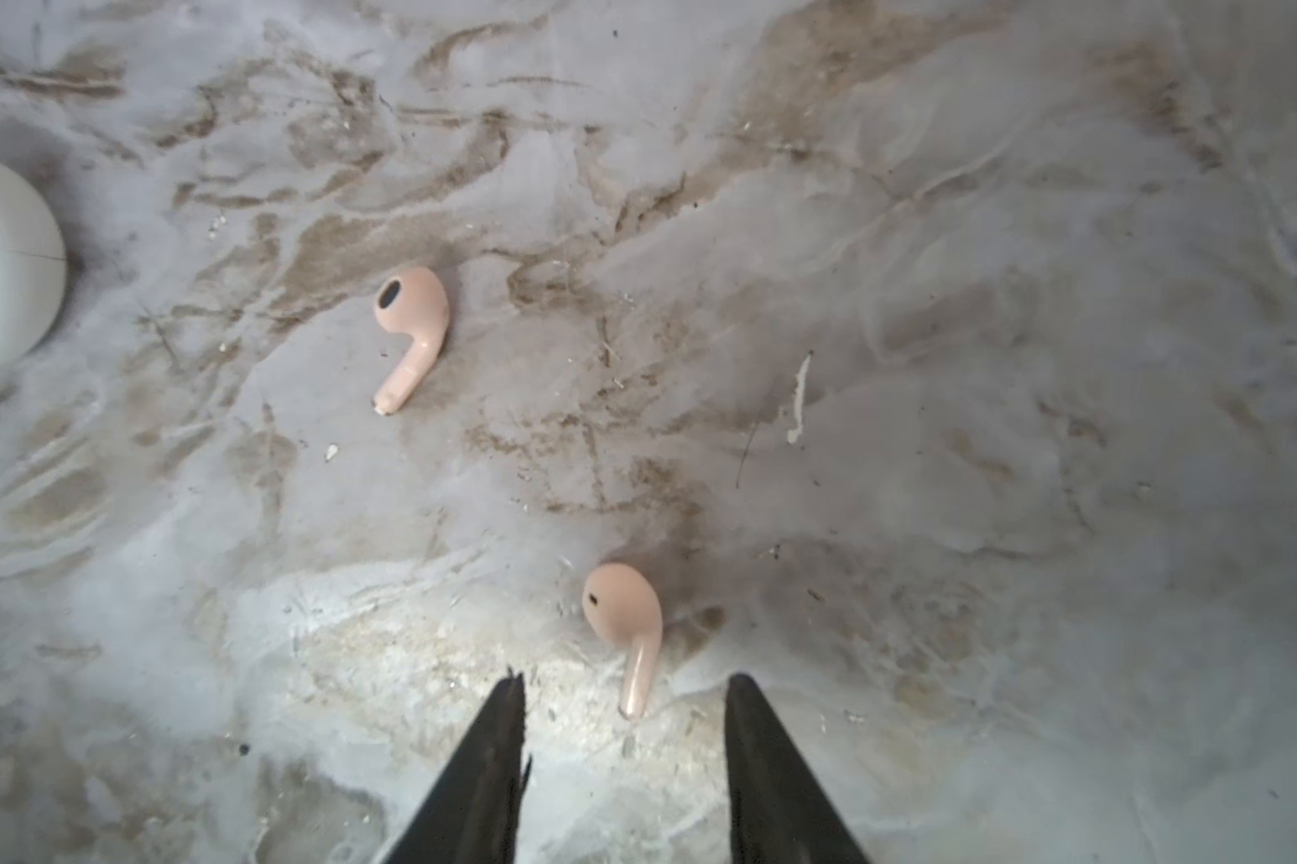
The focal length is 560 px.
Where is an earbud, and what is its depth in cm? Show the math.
Position in the image: (617, 595)
Edge pixels: (606, 563), (650, 687)
Span in the image = √((650 − 606)² + (687 − 563)²) = 132 px
Actual span ≈ 2.9 cm
Depth = focal length × actual span ÷ span in the image = 560 × 2.9 ÷ 132 = 12.3 cm
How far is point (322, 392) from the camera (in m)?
0.136
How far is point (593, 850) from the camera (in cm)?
13.2
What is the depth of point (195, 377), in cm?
13.9
